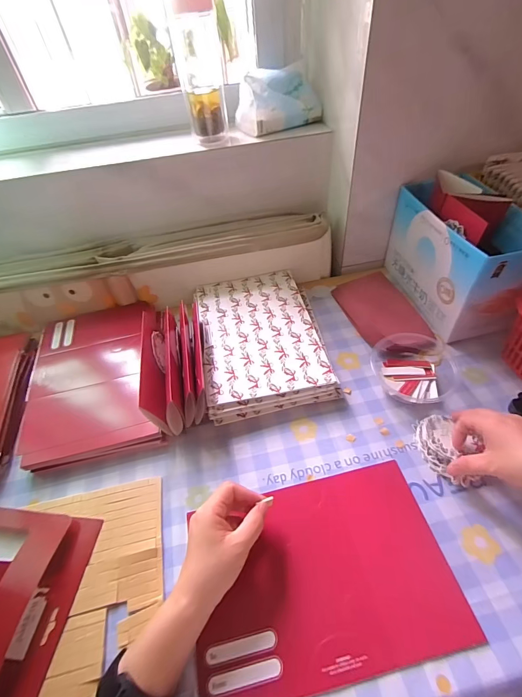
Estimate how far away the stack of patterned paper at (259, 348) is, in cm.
54.6
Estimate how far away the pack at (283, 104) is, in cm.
58.7
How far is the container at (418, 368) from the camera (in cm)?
48.4
